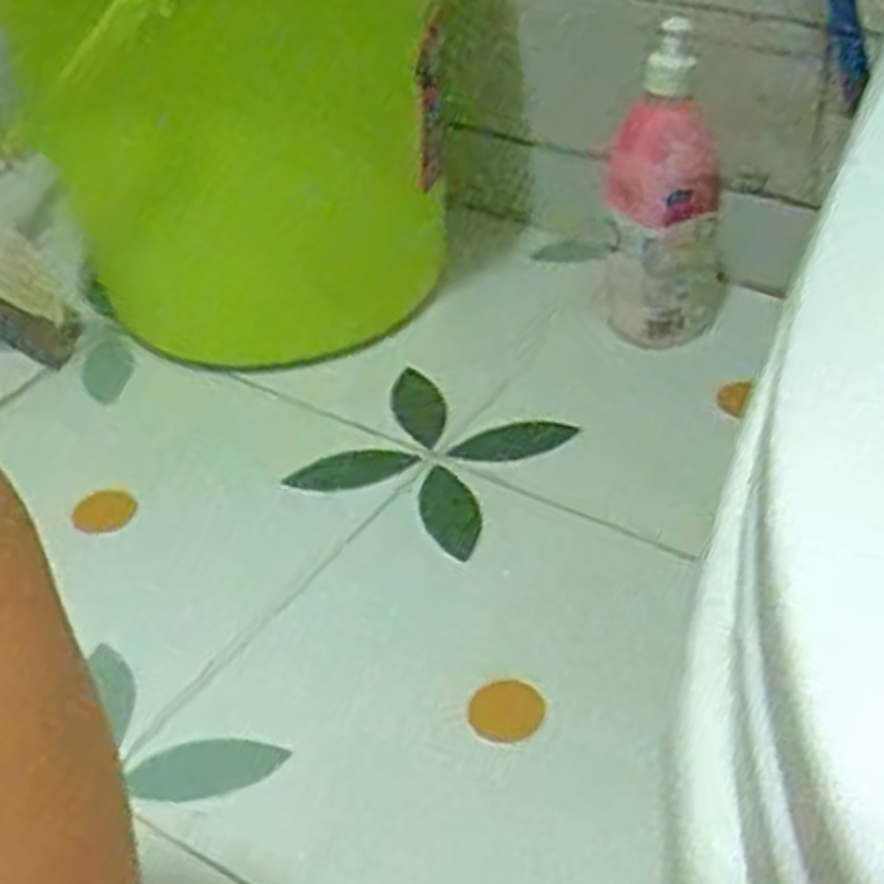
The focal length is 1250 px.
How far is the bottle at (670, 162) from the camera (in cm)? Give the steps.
Edges: (662, 20), (668, 348)
True size: about 22.0 cm
Apparent size = sqrt((668 - 662)^2 + (348 - 20)^2) = 328 px
Distance = focal length * true size / apparent size = 1250 * 22.0 / 328 = 83.8 cm
